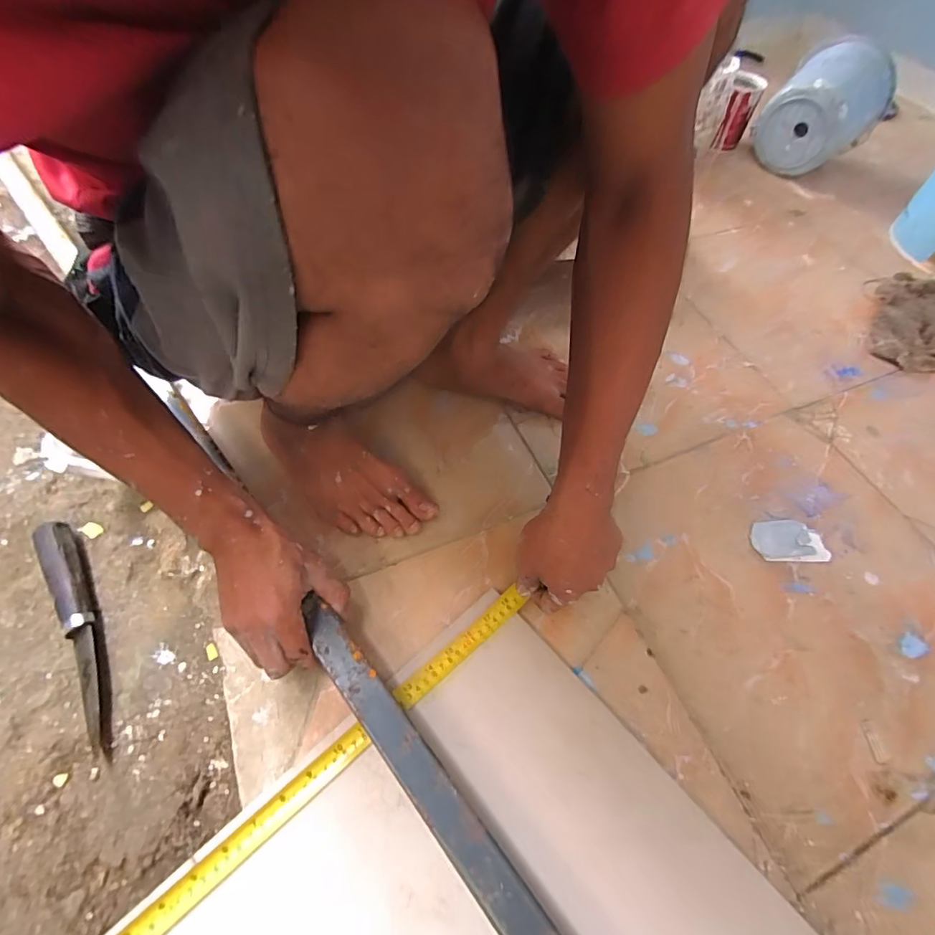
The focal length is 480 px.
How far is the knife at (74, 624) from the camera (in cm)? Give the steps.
Edges: (39, 526), (104, 752)
Actual size parallel to the image plane ≈ 22.9 cm
Apparent size = sqrt((104 - 39)^2 + (752 - 526)^2) = 235 px
Distance = focal length * actual size / apparent size = 480 * 22.9 / 235 = 46.8 cm
